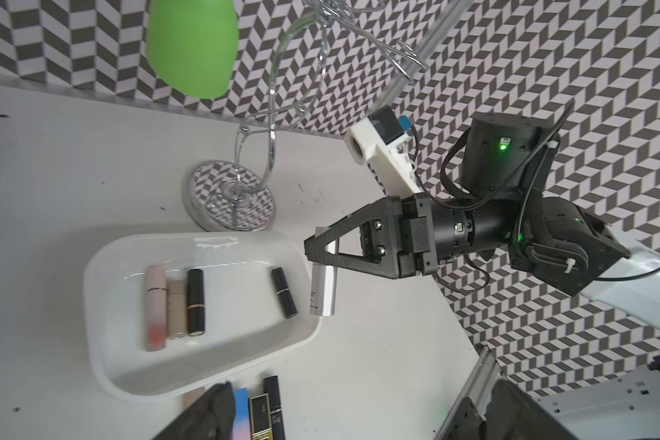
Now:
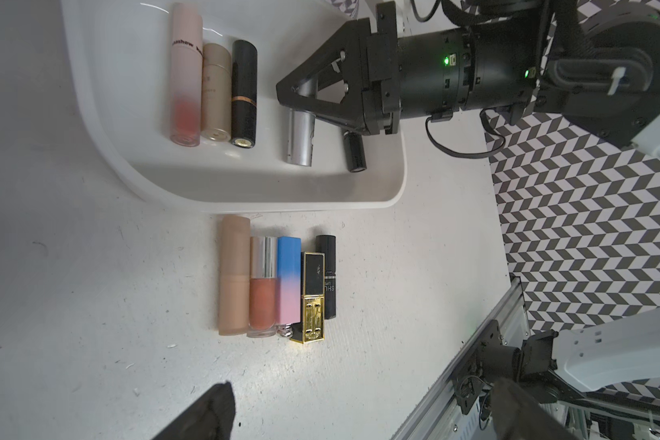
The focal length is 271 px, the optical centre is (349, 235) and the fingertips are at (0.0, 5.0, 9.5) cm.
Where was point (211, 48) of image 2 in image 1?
[172, 283]
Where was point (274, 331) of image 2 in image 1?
out of view
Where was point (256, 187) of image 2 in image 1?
[209, 361]
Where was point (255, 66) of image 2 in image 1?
[202, 282]
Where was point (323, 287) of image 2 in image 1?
[270, 421]
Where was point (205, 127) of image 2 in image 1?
[169, 334]
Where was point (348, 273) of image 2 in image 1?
[295, 401]
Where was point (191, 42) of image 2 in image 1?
[159, 286]
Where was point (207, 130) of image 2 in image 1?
[171, 335]
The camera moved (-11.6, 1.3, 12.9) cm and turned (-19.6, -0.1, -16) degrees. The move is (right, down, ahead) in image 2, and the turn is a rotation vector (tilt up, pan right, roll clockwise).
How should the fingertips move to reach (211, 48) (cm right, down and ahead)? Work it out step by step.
Match in image 1: (172, 283)
Lens distortion: small, but non-square pixels can throw off triangulation
Depth ≈ 21.9 cm
Right of the camera ≈ -11.2 cm
Down from the camera ≈ -14.2 cm
From the fingertips = (right, down, depth) - fingertips = (-11.2, -14.2, 21.9) - (0.0, 5.0, 9.5) = (-11.2, -19.2, 12.4) cm
If I closed now, would that point be between the fingertips? no
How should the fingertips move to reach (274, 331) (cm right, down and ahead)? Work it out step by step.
Match in image 1: out of view, so can't triangulate
Depth ≈ 23.6 cm
Right of the camera ≈ -6.6 cm
Down from the camera ≈ 7.9 cm
From the fingertips = (right, down, depth) - fingertips = (-6.6, 7.9, 23.6) - (0.0, 5.0, 9.5) = (-6.6, 2.9, 14.1) cm
If I closed now, would that point be between the fingertips? no
